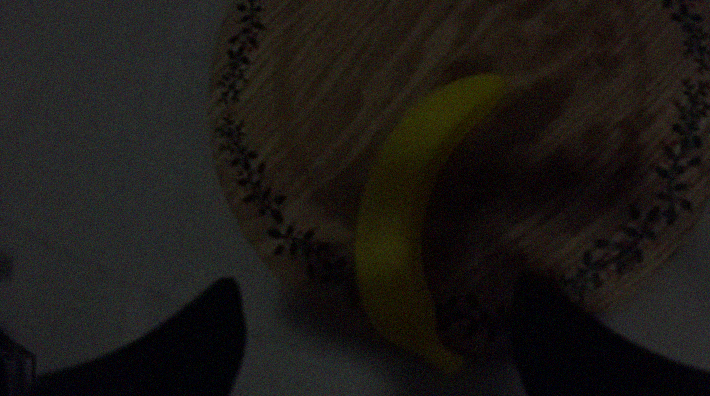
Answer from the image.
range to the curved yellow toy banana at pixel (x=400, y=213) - 8.9 inches.
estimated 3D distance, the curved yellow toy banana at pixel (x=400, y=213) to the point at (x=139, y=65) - 9.6 inches.
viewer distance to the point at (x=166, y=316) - 12.3 inches.
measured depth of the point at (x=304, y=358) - 10.9 inches.
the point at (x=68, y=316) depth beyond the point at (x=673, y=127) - 5.5 inches.
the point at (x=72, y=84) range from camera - 14.6 inches.
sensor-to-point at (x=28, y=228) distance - 14.9 inches.
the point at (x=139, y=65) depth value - 13.5 inches.
